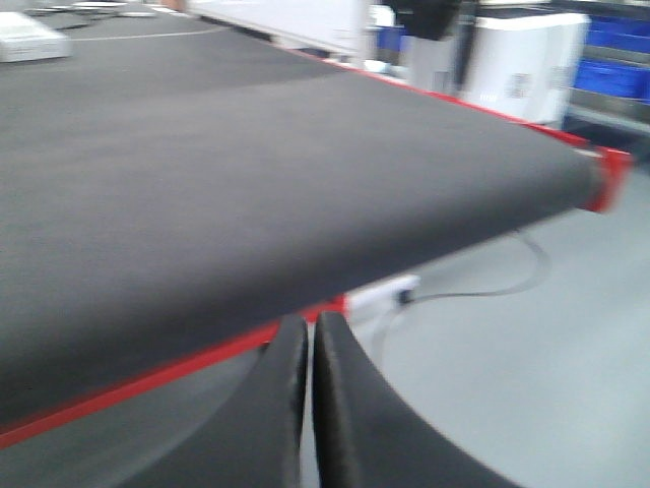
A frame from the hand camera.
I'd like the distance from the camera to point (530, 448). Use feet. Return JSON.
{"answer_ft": 4.1}
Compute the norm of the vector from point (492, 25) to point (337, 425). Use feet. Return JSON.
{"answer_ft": 6.2}
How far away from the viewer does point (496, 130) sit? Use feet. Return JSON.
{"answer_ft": 2.6}
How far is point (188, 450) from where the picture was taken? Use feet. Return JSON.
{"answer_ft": 0.2}
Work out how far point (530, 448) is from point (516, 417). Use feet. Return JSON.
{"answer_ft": 0.3}
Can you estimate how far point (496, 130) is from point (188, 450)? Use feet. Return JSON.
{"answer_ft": 2.6}
